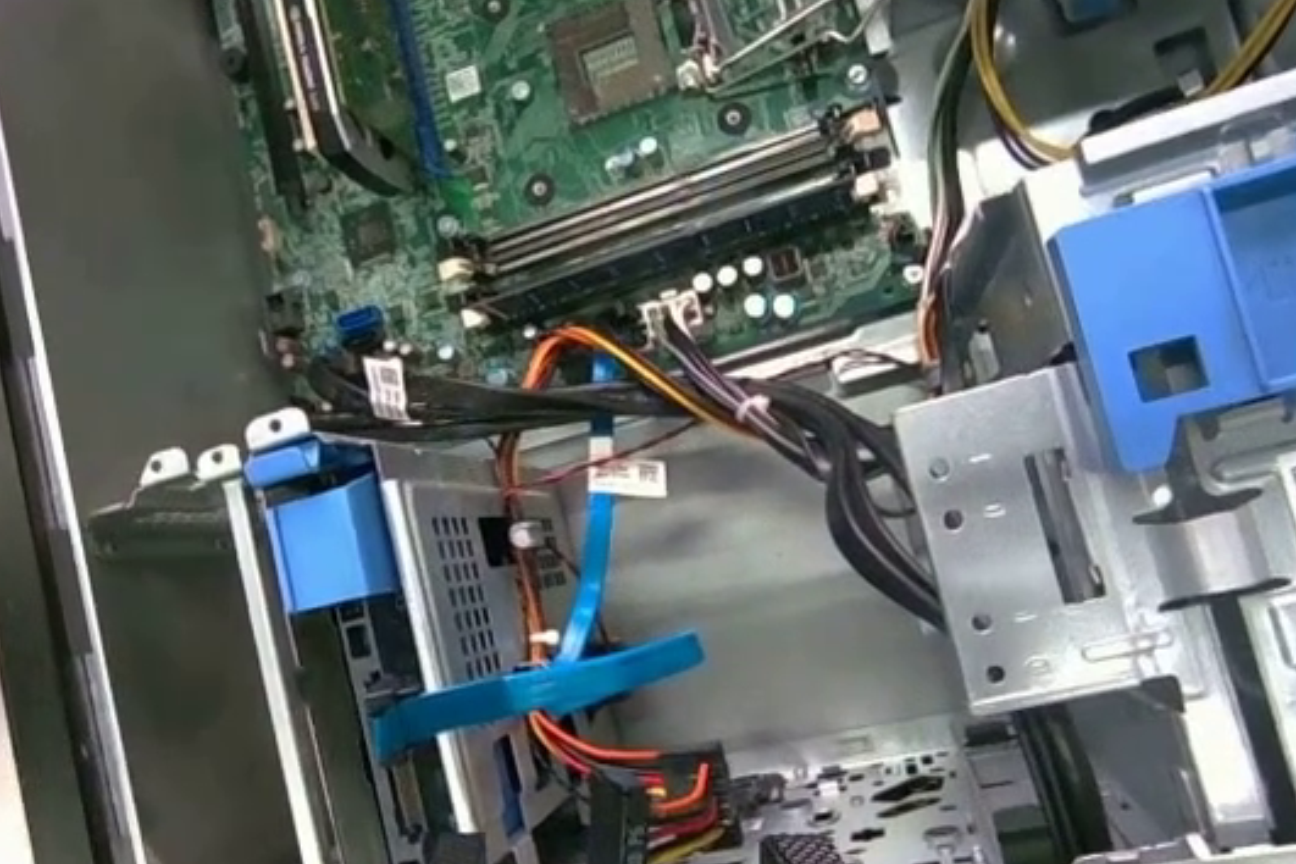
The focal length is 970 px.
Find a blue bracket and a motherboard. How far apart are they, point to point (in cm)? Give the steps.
Blue bracket: at (1209, 294), depth ≈ 16.5 cm
Motherboard: at (530, 118), depth ≈ 36.7 cm
Offset across the image ≈ 16.6 cm
Depth offset = 36.7 - 16.5 = 20.2 cm
Total distance = sqrt(offset across the image^2 + depth offset^2) = sqrt(16.6^2 + 20.2^2) = 26.1 cm
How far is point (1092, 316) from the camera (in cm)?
17.0
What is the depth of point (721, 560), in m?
0.361
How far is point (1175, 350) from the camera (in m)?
0.168
